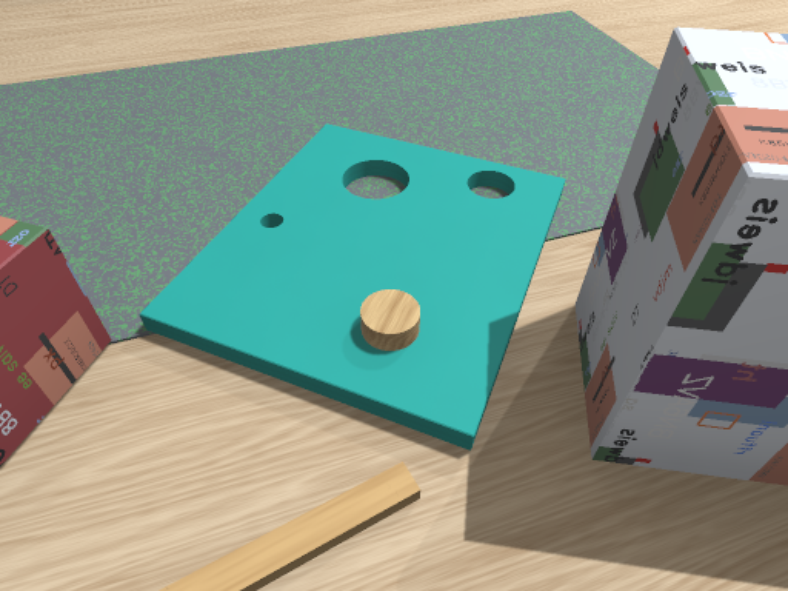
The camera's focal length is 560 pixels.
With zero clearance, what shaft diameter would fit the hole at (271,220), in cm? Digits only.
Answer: 1.2
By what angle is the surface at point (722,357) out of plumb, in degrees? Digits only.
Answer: 0
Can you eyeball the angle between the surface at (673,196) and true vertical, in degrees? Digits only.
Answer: 0
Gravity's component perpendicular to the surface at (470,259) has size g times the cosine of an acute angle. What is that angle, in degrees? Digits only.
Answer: 0
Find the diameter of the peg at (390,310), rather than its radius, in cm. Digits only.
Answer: 2.6
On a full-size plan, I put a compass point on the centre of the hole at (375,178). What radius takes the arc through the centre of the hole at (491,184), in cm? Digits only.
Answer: 6.7
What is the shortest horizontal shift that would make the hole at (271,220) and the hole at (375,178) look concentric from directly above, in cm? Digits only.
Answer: 6.8
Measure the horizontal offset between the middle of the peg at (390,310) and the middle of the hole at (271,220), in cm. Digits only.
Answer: 9.9
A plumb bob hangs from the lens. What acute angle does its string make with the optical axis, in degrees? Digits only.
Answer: 44
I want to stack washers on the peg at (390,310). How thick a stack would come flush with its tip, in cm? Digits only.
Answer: 1.1
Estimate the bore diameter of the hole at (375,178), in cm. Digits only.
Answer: 4.0
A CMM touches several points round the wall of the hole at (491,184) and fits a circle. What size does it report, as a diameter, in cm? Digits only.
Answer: 2.8
